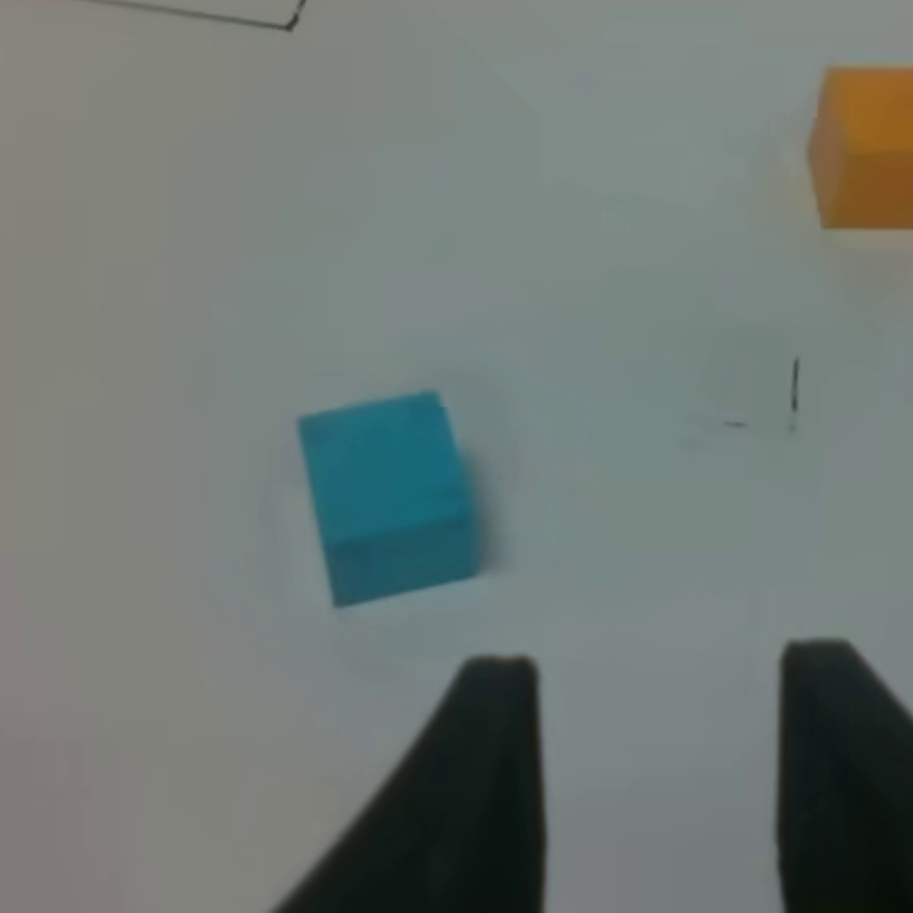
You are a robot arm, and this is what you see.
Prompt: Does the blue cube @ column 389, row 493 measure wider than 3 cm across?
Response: yes

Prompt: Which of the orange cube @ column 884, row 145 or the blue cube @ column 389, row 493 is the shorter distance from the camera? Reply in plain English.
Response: The nearer one is the blue cube.

